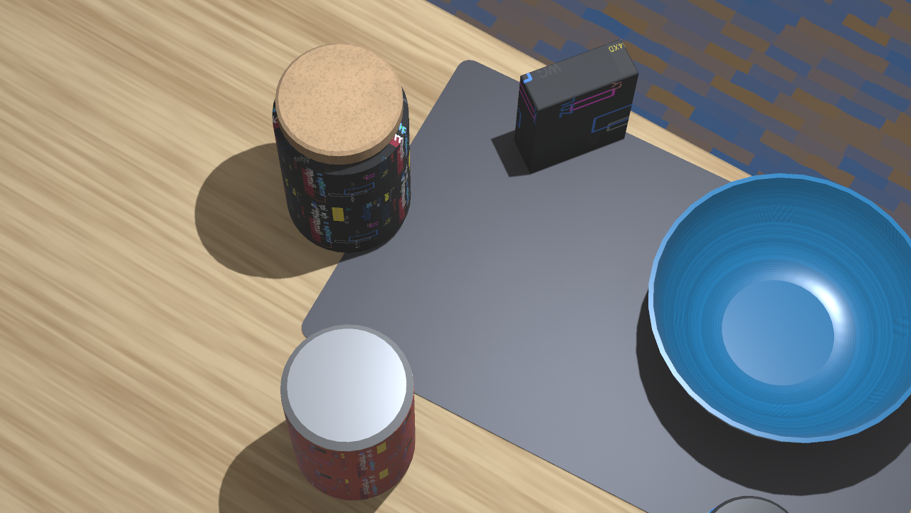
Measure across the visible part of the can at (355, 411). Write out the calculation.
Physical size ≈ 7.0 cm
Opposite edges: (286, 420), (413, 404)
Apparent size = sqrt((413 - 286)^2 + (420 - 404)^2) = 128 px
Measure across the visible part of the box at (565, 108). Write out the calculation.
Physical size ≈ 8.5 cm
Opposite edges: (515, 128), (636, 82)
Apparent size = sqrt((636 - 515)^2 + (128 - 82)^2) = 129 px
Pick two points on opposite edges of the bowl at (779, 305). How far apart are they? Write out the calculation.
Physical size ≈ 16.8 cm
Opposite edges: (779, 173), (779, 441)
Apparent size = 441 - 173 = 268 px
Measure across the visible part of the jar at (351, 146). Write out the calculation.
Physical size ≈ 7.6 cm
Opposite edges: (278, 153), (409, 142)
Apparent size = sqrt((409 - 278)^2 + (153 - 142)^2) = 131 px
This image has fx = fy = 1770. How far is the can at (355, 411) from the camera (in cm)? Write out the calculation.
Depth = focal length * physical size / apparent size = 1770 * 7.0 / 128 = 96.8 cm
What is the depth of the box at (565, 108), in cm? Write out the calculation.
Depth = focal length * physical size / apparent size = 1770 * 8.5 / 129 = 116.6 cm
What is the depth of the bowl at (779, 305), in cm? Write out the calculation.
Depth = focal length * physical size / apparent size = 1770 * 16.8 / 268 = 111.0 cm
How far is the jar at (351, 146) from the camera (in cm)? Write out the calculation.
Depth = focal length * physical size / apparent size = 1770 * 7.6 / 131 = 102.7 cm
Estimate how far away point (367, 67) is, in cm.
101.8
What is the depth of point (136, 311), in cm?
110.8
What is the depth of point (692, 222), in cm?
109.1
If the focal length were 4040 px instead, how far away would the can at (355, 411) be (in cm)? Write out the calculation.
Depth = focal length * physical size / apparent size = 4040 * 7.0 / 128 = 220.9 cm
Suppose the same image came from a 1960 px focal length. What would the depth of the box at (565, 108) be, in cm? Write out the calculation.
Depth = focal length * physical size / apparent size = 1960 * 8.5 / 129 = 129.1 cm
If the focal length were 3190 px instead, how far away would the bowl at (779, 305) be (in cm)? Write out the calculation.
Depth = focal length * physical size / apparent size = 3190 * 16.8 / 268 = 200.0 cm
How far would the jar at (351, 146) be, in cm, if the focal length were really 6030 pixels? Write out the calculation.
Depth = focal length * physical size / apparent size = 6030 * 7.6 / 131 = 349.8 cm
